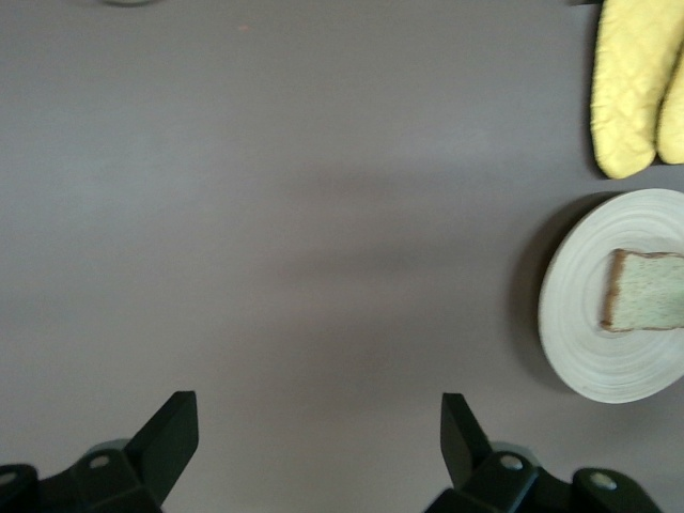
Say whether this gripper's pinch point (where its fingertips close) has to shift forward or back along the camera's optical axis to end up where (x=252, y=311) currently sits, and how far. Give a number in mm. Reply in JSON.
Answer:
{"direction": "forward", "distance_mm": 331}

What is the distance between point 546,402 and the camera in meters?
0.61

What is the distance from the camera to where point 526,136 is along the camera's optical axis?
0.53 metres

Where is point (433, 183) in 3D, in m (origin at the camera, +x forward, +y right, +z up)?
(0.512, 0.109, 0.096)

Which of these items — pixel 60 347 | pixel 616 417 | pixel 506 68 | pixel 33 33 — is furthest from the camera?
pixel 616 417

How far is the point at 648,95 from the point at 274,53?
0.48m

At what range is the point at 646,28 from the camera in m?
0.51

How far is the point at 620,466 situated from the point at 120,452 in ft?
2.63

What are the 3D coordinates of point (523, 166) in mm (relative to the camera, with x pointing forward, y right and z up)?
(532, 229, 123)

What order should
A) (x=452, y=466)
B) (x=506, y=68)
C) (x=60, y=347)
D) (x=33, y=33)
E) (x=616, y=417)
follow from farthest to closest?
1. (x=616, y=417)
2. (x=506, y=68)
3. (x=60, y=347)
4. (x=33, y=33)
5. (x=452, y=466)

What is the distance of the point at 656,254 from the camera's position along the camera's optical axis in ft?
1.84

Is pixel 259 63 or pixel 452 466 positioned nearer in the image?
pixel 452 466

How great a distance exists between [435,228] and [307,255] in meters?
0.17

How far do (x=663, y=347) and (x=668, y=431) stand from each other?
0.565 ft

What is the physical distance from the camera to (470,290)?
0.55 metres

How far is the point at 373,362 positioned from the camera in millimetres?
541

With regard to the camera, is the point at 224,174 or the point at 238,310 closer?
the point at 224,174

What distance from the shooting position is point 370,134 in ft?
1.59

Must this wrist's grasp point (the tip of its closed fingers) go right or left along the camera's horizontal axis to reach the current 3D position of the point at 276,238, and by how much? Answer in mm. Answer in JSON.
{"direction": "left", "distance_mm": 70}

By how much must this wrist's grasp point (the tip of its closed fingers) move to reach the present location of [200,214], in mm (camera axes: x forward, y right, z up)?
(299, -152, 115)

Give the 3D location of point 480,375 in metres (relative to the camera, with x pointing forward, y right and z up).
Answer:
(0.579, 0.189, -0.161)

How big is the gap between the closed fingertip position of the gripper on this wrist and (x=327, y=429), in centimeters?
41.4

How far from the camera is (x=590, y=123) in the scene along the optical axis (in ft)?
1.77

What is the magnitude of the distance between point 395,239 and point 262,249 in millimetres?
163

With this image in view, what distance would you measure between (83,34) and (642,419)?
0.91 m

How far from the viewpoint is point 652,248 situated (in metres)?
0.57

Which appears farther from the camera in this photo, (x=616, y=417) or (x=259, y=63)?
(x=616, y=417)
